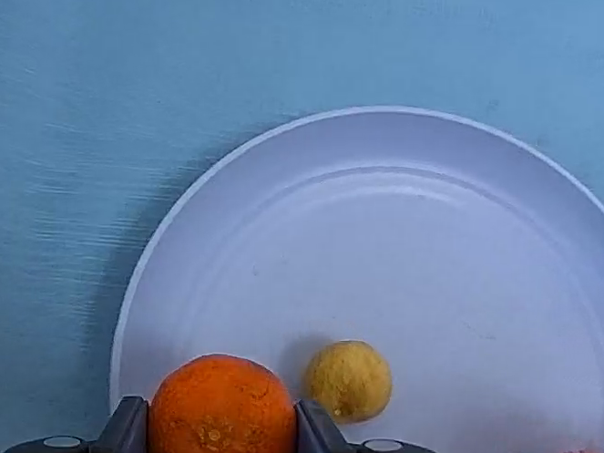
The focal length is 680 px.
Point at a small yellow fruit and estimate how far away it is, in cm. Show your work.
Location: (347, 375)
Edge pixels: (318, 352), (383, 408)
Size in pixels = sqrt((383 - 318)^2 + (408 - 352)^2) = 86 px
True size ≈ 2.7 cm
Depth = focal length * true size / size in pixels = 680 * 2.7 / 86 = 21.3 cm
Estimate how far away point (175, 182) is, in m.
0.246
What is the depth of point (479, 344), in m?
0.224
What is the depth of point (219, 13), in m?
0.285
